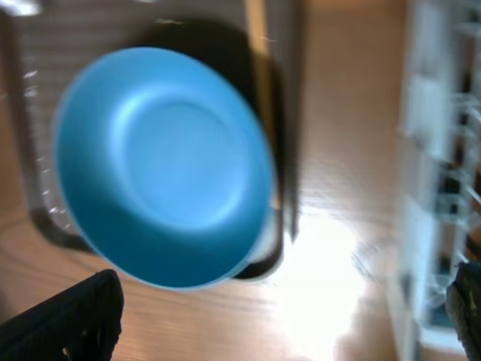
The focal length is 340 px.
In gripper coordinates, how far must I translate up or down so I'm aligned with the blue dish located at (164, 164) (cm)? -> 5.2 centimeters down
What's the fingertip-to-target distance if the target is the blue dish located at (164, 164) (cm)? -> 25.4 centimeters
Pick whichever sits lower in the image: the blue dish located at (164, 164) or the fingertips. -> the fingertips
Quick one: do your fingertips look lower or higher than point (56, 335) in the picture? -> higher
